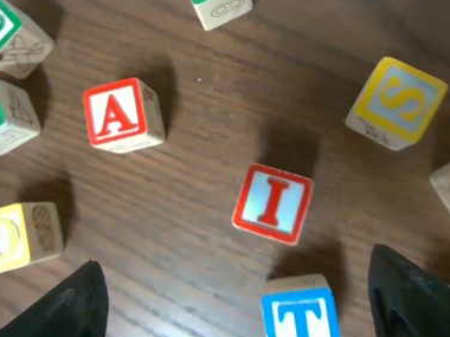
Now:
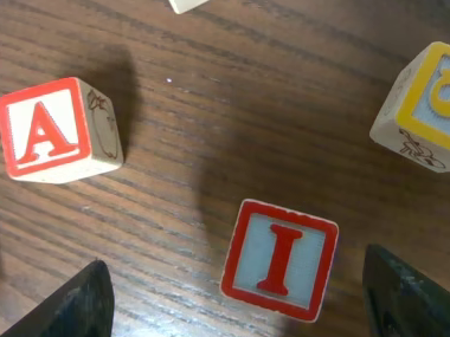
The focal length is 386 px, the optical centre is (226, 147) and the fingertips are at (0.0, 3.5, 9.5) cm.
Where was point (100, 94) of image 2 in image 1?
[150, 89]
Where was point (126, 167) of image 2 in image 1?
[167, 142]
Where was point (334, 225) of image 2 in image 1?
[310, 180]
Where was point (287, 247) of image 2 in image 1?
[278, 194]
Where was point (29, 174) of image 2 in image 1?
[104, 143]
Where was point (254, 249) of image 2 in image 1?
[256, 195]
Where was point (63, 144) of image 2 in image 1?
[127, 124]
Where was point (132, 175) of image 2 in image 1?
[171, 148]
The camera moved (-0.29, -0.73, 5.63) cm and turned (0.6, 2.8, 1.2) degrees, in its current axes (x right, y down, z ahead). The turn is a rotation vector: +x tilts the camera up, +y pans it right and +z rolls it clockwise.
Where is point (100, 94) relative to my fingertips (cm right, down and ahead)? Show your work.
Match in image 1: (150, 89)
Lens distortion: small
With the camera's turn undone = (150, 89) rotated by (-0.6, -2.8, -1.2) degrees = (129, 94)
Parallax in x = 129 − 100 = 29 px
Pixels from centre = 129 − 226 = -97 px
Depth = (focal length × move right − pixels from centre × move ahead) / parallax = (386 × (-0.29) − (-97) × 5.63) / 29 = (-111.94 − (-546.11)) / 29 = 434.17 / 29 = 15.0 cm
Right of the camera = (x − centre x) × depth / focal length = (100 − 226) × 15.0 / 386 = -4.9 cm
Down from the camera = (y − centre y) × depth / focal length = (94 − 147) × 15.0 / 386 = -2.1 cm
From the fingertips = (right, down, depth) − fingertips = (-4.9, -2.1, 15.0) − (0.0, 3.5, 9.5) = (-4.9, -5.6, 5.5) cm
Would closing now pinch that exact spot? no
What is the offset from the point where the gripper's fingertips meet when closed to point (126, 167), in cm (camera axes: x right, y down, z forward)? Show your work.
Match in image 1: (167, 142)
Lens distortion: small
With the camera's turn undone = (167, 142) rotated by (-0.6, -2.8, -1.2) degrees = (147, 147)
Parallax in x = 147 − 126 = 21 px
Pixels from centre = 147 − 226 = -79 px
Depth = (focal length × move right − pixels from centre × move ahead) / parallax = (386 × (-0.29) − (-79) × 5.63) / 21 = (-111.94 − (-444.77)) / 21 = 332.83 / 21 = 15.8 cm
Right of the camera = (x − centre x) × depth / focal length = (126 − 226) × 15.8 / 386 = -4.1 cm
Down from the camera = (y − centre y) × depth / focal length = (167 − 147) × 15.8 / 386 = 0.8 cm
From the fingertips = (right, down, depth) − fingertips = (-4.1, 0.8, 15.8) − (0.0, 3.5, 9.5) = (-4.1, -2.7, 6.3) cm
Would closing now pinch that exact spot? no
